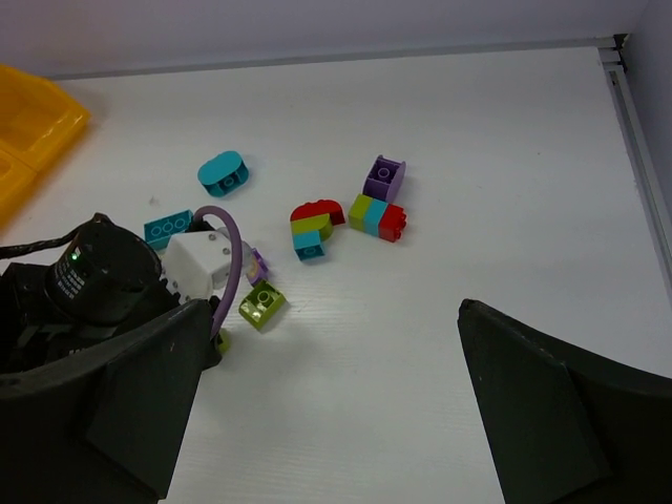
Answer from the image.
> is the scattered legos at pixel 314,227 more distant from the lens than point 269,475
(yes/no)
Yes.
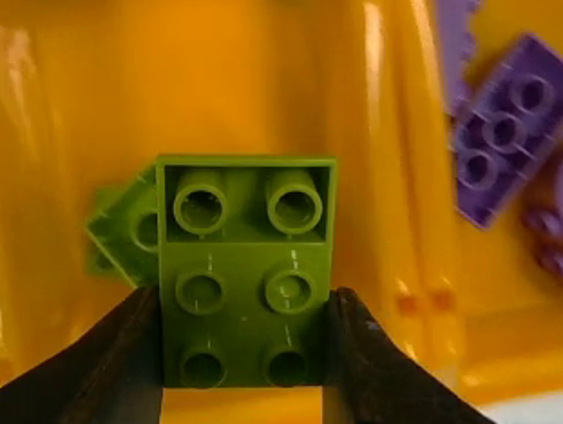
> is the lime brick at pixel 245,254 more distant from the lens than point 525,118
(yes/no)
No.
